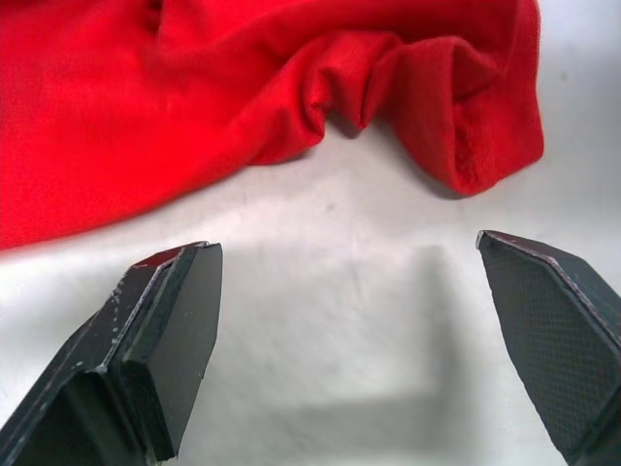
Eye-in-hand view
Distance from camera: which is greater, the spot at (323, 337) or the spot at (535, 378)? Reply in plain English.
In terms of distance to the camera, between the spot at (323, 337) and the spot at (535, 378) the larger belongs to the spot at (323, 337).

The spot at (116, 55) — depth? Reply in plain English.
The camera sees the spot at (116, 55) at a depth of 13.4 cm.

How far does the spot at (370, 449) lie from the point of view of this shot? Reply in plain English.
From the viewpoint of this photo, the spot at (370, 449) is 9.9 cm away.

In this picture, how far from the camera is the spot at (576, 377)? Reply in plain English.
The spot at (576, 377) lies at roughly 6.3 cm from the camera.

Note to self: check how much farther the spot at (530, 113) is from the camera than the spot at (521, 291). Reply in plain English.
Along the optical axis, the spot at (530, 113) lies beyond the spot at (521, 291) by 3.9 cm.

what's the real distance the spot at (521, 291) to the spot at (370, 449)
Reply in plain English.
Taking depth into account, the spot at (521, 291) and the spot at (370, 449) are 5.6 cm apart.

